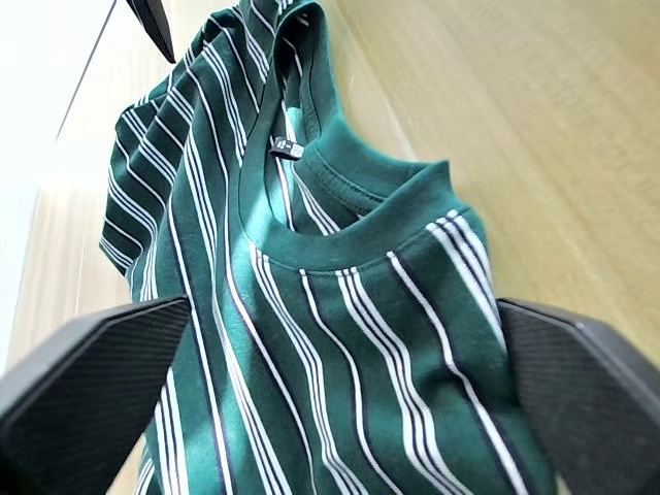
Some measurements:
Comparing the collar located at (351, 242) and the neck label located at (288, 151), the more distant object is the neck label.
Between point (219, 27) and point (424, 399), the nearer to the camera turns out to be point (424, 399).
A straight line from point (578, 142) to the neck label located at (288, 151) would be 12.4cm long.
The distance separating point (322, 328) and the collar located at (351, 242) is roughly 3.3cm.
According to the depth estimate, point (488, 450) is 7.1cm from the camera.
